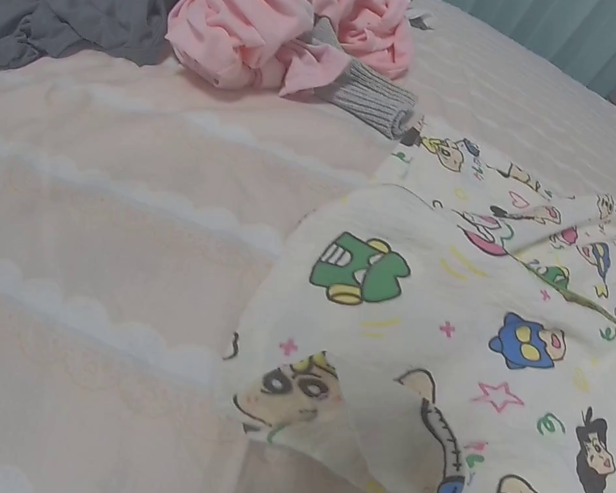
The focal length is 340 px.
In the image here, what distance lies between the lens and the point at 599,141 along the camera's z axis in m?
0.527

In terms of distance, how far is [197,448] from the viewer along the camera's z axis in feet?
0.405

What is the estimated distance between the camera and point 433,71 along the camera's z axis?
44.2cm

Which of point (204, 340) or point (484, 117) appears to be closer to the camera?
point (204, 340)

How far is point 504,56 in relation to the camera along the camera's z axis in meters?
0.699

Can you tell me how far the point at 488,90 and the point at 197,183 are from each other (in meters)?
0.463

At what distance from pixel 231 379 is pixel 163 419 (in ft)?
0.107

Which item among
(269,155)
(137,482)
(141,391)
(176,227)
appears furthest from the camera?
(269,155)

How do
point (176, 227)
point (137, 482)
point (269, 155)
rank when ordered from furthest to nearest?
point (269, 155), point (176, 227), point (137, 482)

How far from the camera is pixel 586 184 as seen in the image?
0.357 m

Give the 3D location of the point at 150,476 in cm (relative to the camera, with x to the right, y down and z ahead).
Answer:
(-6.8, 8.1, 11.4)

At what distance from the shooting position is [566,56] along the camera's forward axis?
1.116 meters

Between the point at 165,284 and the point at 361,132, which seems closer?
the point at 165,284

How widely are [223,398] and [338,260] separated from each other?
82 mm

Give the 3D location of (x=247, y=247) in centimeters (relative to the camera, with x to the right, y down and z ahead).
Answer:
(-3.3, 0.0, 19.3)

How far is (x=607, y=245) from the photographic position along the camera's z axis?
0.238 meters

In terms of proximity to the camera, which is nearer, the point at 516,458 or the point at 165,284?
the point at 516,458

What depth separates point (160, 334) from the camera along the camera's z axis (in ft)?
0.504

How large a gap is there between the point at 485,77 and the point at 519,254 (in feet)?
1.462

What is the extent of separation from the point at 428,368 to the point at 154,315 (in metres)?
0.130

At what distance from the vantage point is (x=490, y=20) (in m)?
1.161

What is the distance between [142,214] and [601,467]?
303 mm

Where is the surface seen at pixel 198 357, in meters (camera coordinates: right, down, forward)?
(-0.050, 0.046, 0.149)
